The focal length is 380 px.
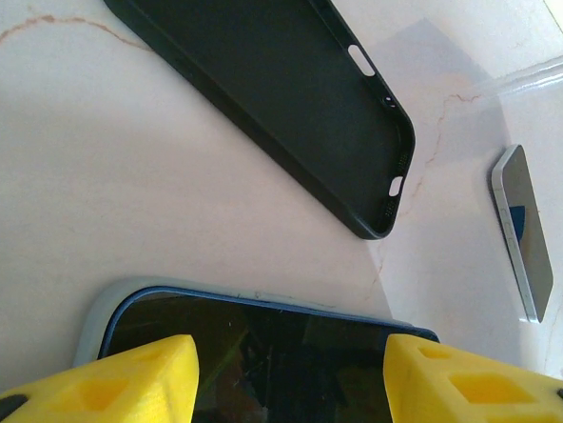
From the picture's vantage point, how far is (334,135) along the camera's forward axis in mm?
163

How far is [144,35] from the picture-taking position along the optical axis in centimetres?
11.0

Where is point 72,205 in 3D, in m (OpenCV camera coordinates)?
(-0.053, -0.002, 0.095)

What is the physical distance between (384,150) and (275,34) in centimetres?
8.0

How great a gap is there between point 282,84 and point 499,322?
24.8 cm

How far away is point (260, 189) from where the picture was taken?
136mm

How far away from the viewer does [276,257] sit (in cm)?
13.8

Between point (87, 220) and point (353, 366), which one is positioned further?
point (353, 366)

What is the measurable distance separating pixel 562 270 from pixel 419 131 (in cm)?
32.2

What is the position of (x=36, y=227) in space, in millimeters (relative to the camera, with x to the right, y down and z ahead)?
(-59, 4, 89)

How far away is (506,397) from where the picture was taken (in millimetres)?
67

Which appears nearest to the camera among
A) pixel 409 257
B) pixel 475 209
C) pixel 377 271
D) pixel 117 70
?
pixel 117 70

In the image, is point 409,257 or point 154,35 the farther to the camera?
point 409,257

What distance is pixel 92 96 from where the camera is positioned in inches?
3.98

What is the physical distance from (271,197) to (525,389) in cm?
9.6

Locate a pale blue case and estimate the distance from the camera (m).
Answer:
[97,312], 0.095 m

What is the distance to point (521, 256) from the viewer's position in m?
0.30

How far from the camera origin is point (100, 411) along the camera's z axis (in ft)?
0.20
